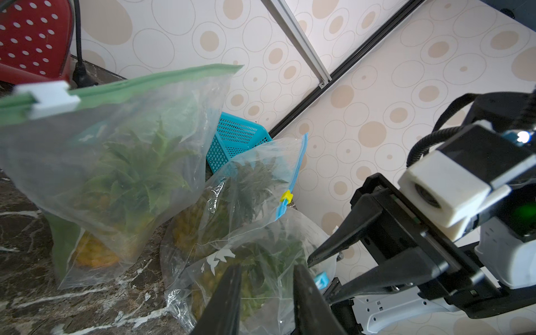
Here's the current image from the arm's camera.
Is the gripper more to the left than the bag at (x=224, y=232) is?
Options: Yes | No
Answer:
No
Ignoring left-right and up-down, how far ahead of the fingers along the tool axis is the bag at (x=224, y=232)?
Options: 44.2 cm | 23.7 cm | 12.7 cm
Answer:
12.7 cm
